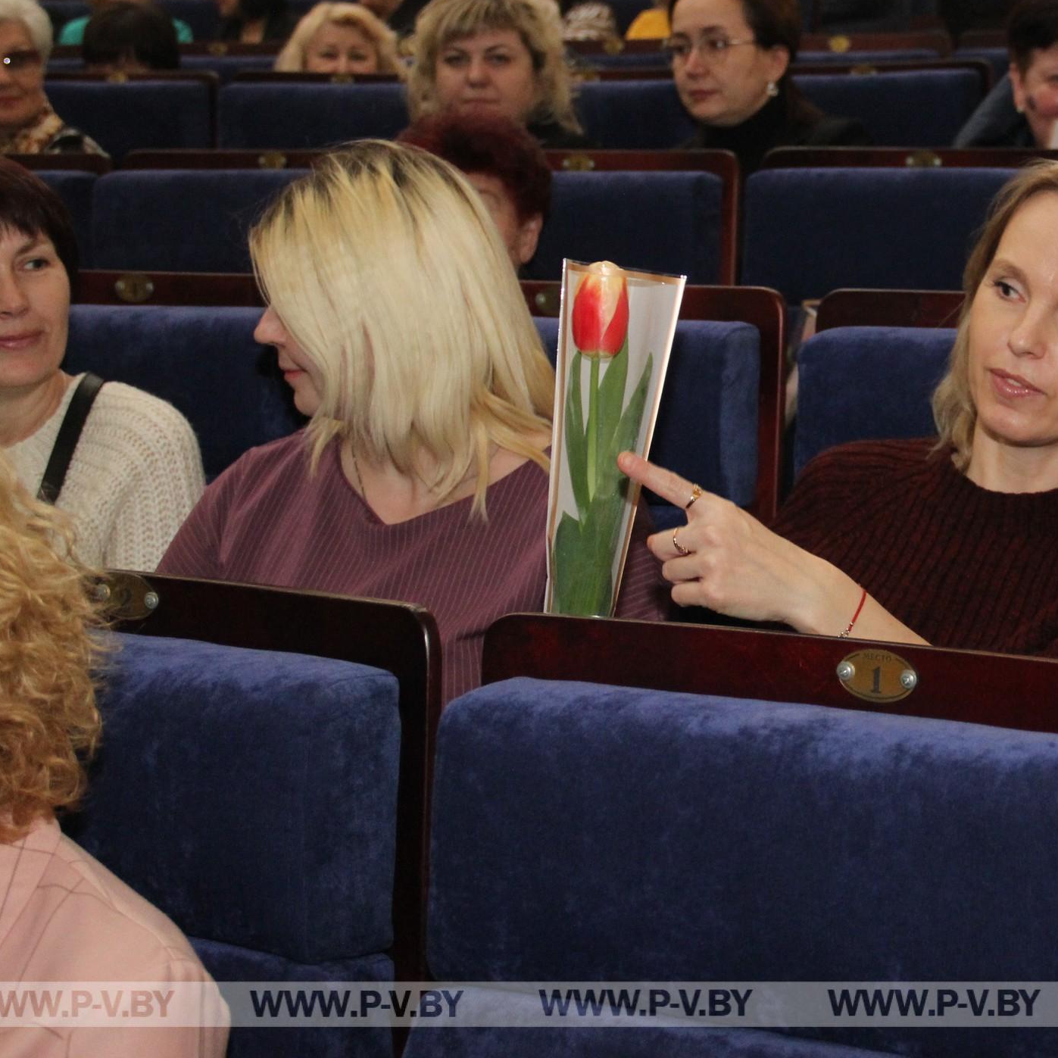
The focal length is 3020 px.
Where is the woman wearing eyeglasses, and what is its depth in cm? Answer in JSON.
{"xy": [744, 67], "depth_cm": 484.4}
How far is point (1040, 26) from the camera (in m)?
4.595
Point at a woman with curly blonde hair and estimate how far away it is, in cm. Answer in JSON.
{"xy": [494, 60], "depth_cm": 477.8}
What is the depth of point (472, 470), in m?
3.220
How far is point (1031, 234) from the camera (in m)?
3.200
